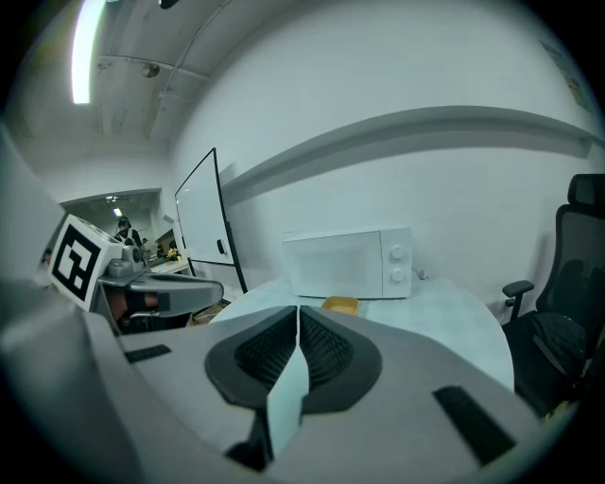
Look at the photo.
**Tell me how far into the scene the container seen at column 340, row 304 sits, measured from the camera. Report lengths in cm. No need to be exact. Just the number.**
47

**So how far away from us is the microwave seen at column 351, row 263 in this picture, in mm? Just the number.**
463

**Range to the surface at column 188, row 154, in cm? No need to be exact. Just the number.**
139

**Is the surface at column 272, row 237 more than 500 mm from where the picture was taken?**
Yes.

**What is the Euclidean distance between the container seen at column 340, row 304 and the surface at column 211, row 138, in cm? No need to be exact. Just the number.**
170

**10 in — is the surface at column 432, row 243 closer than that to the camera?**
No.

